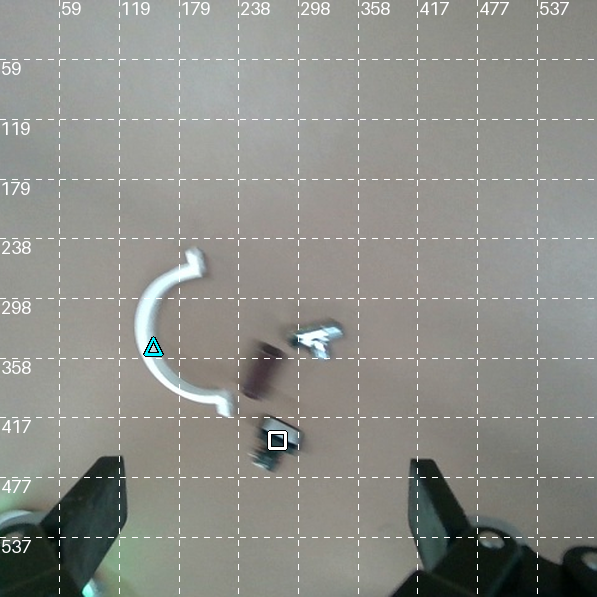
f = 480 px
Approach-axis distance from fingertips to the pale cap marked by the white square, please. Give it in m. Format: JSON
{"estimate_m": 0.390}
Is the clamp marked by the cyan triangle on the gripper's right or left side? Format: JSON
{"estimate": "left"}
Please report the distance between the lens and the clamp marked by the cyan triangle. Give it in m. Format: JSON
{"estimate_m": 0.582}
